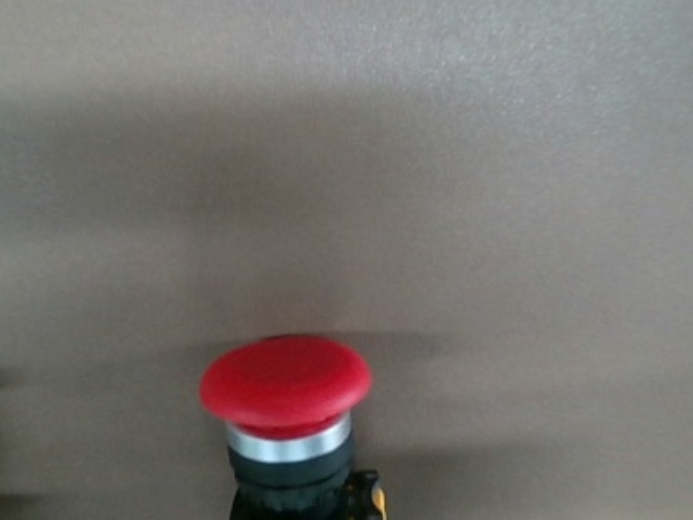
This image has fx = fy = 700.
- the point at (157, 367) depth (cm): 18.2
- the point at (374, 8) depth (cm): 16.3
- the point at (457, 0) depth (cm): 16.3
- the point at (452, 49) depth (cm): 16.5
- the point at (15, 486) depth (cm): 18.8
